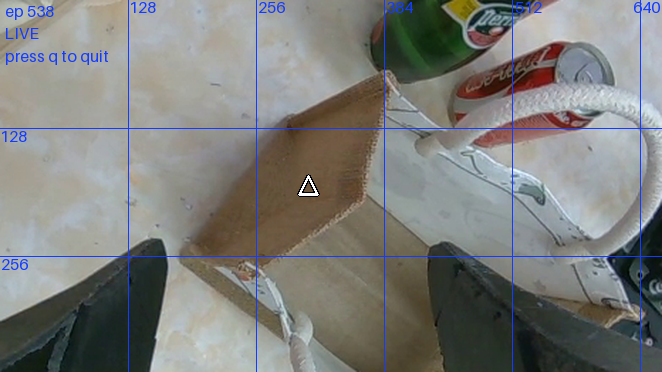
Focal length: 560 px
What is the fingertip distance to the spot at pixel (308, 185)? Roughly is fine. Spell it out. one hundred sixty-nine millimetres
